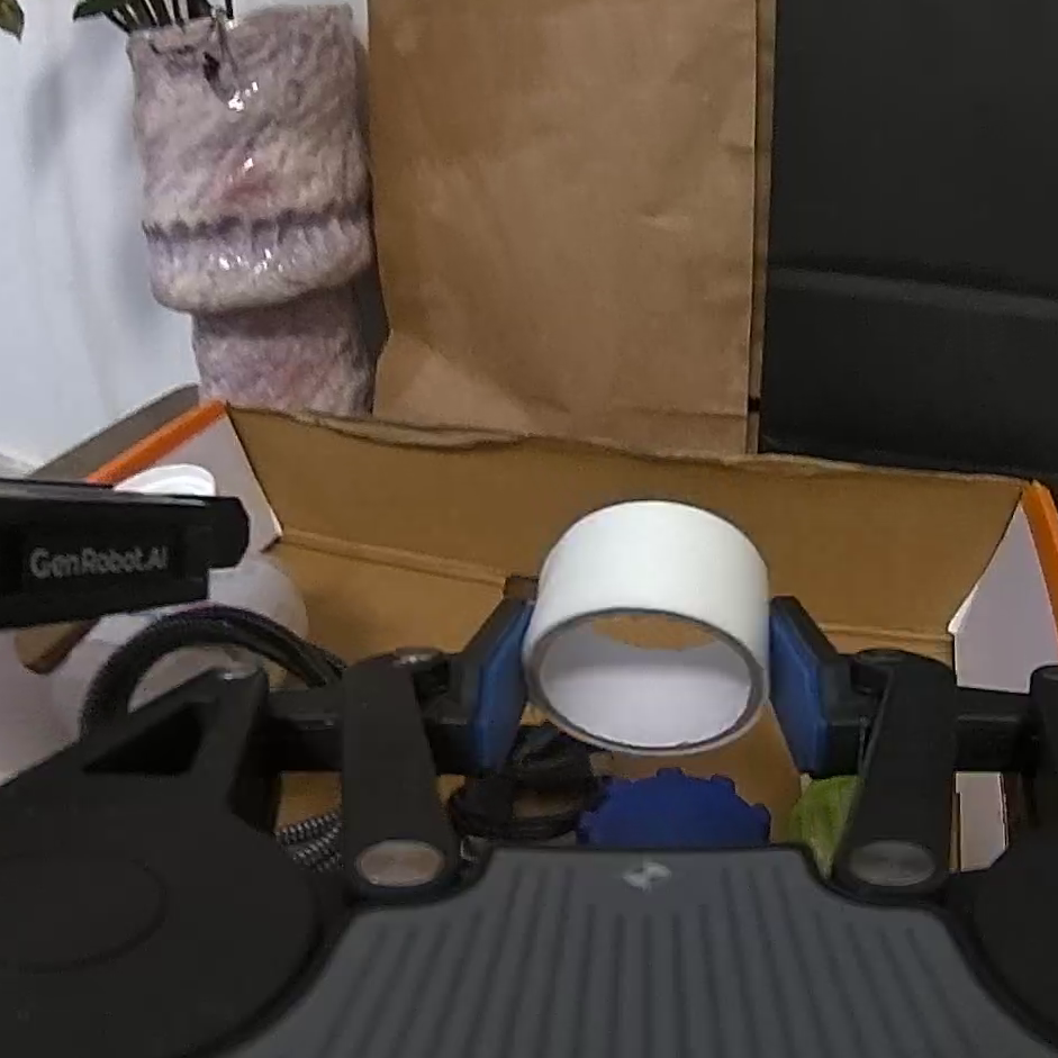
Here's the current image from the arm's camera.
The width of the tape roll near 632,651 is 1.5 inches.
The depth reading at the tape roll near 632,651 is 5.7 inches.
